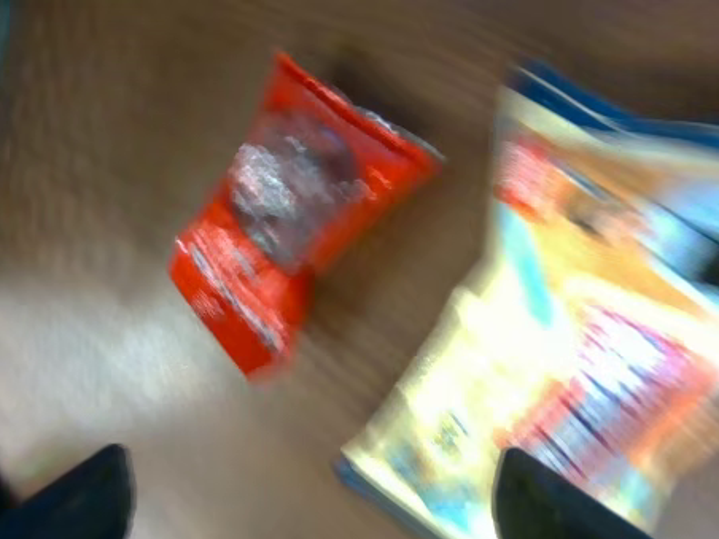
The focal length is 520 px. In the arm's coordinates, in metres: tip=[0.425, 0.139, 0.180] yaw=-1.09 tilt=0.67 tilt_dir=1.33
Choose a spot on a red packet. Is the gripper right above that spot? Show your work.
Red packet: at (326, 166)
Spot straight below the gripper: (494, 358)
Offset right in the picture ~ -0.085 m
Offset up in the picture ~ 0.096 m
Picture right, in the arm's axes = (cos(yaw), sin(yaw)) = (cos(-1.09), sin(-1.09)) = (0.462, -0.887)
Picture up, in the arm's axes = (-sin(yaw), cos(yaw)) = (0.887, 0.462)
Move = offset right * picture right + offset up * picture up = -0.085 * (0.462, -0.887) + 0.096 * (0.887, 0.462) = (0.046, 0.120) m
New position = tip + move = (0.425, 0.139) + (0.046, 0.120) = (0.471, 0.259) m
Distance to move = sqrt(0.046**2 + 0.120**2) = 0.129 m
Lined up (within 0.02 m)? 0.129 >= 0.02, so no
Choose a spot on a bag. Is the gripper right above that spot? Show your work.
Bag: at (624, 341)
Spot straight below the gripper: (494, 358)
Offset right in the picture ~ 0.051 m
Offset up in the picture ~ 0.014 m
Picture right, in the arm's axes = (cos(yaw), sin(yaw)) = (cos(-1.09), sin(-1.09)) = (0.462, -0.887)
Picture up, in the arm's axes = (-sin(yaw), cos(yaw)) = (0.887, 0.462)
Move = offset right * picture right + offset up * picture up = 0.051 * (0.462, -0.887) + 0.014 * (0.887, 0.462) = (0.036, -0.039) m
New position = tip + move = (0.425, 0.139) + (0.036, -0.039) = (0.461, 0.100) m
Distance to move = sqrt(0.036**2 + (-0.039)**2) = 0.053 m
Lined up (within 0.02 m)? 0.053 >= 0.02, so no
